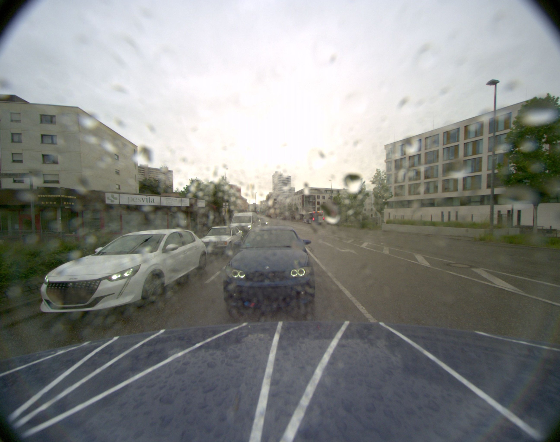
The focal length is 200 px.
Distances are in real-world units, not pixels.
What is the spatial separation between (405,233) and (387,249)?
10.7 metres

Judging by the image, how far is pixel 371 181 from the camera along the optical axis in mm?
24229

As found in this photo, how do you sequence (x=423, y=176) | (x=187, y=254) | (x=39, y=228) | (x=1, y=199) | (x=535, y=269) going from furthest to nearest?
(x=423, y=176)
(x=39, y=228)
(x=1, y=199)
(x=535, y=269)
(x=187, y=254)

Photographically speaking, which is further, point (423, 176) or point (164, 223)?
point (423, 176)

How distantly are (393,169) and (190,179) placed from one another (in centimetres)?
4940

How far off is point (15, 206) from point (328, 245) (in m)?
22.2

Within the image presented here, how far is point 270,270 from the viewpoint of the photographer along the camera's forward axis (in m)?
3.50

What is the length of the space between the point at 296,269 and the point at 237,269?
108 centimetres

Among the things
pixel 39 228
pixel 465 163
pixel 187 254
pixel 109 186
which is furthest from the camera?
pixel 465 163

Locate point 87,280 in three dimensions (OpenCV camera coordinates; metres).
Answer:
(-3.28, 0.97, 3.33)

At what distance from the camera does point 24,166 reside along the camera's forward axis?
2680cm

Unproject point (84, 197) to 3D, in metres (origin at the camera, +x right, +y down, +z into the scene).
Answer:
(-14.18, -1.85, 14.17)

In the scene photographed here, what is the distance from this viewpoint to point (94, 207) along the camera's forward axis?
15370 millimetres

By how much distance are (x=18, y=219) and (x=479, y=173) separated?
6178cm

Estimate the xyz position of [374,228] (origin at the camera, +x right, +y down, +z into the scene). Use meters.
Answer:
(11.82, 0.62, 24.97)

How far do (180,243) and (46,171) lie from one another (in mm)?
37662

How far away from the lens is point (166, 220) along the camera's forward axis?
19541 mm

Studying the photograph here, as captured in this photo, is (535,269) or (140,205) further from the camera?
(140,205)

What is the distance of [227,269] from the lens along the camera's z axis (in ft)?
12.3

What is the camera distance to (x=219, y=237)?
1058 cm

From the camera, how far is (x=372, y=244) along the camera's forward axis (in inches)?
480

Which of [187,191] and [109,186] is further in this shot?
[187,191]

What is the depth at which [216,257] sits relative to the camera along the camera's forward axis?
31.6 feet
